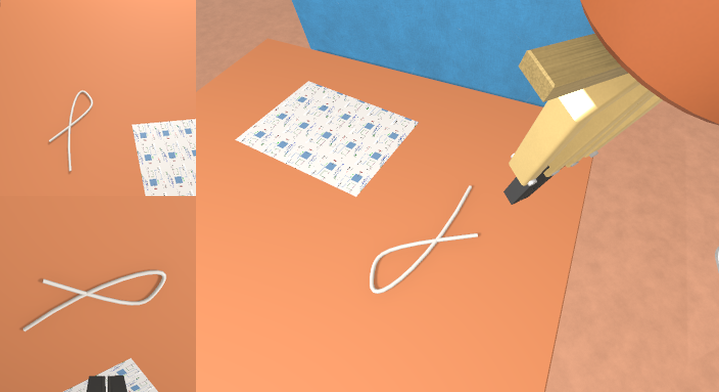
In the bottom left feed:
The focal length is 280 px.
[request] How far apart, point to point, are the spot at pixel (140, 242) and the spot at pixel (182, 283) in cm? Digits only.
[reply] 10.0
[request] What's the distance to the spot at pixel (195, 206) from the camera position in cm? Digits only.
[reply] 37.7
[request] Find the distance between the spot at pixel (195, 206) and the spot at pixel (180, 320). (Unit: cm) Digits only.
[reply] 18.5
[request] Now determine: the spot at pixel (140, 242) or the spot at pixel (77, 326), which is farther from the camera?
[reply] spot at pixel (77, 326)
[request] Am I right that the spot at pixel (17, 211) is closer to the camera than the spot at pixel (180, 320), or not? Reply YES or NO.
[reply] YES.
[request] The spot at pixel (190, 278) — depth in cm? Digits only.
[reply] 43.3
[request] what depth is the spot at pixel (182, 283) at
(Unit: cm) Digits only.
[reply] 43.7
